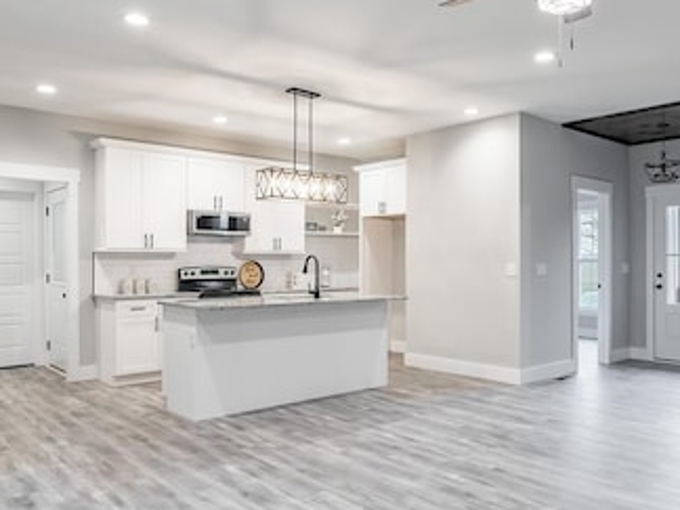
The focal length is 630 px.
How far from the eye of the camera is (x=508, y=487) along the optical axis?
343 centimetres

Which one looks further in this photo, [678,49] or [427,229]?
[427,229]

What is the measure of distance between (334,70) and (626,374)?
4750 mm

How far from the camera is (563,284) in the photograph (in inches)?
278

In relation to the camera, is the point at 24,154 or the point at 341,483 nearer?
the point at 341,483

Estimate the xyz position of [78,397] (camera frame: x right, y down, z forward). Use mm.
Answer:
(-2451, 1359, 6091)

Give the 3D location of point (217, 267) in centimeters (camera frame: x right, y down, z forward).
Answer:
(-149, 17, 790)

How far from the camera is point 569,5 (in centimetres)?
278

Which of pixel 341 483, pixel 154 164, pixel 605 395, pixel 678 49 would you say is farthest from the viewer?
pixel 154 164

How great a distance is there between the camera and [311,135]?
7.67 meters

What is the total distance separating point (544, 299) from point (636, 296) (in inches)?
87.8

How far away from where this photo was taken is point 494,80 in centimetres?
545

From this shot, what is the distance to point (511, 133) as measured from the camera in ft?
21.7

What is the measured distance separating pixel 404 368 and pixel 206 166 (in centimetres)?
336

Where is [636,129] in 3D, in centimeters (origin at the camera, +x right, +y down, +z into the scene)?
(358, -150, 743)

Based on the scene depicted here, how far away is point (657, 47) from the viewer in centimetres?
451

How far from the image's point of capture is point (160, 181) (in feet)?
24.0

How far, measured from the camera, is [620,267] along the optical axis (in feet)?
26.7

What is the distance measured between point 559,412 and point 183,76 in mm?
4247

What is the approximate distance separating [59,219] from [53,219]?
31cm

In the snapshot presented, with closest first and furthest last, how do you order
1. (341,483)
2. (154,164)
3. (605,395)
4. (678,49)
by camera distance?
(341,483) < (678,49) < (605,395) < (154,164)

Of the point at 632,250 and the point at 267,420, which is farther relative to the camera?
the point at 632,250

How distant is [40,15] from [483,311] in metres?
4.83
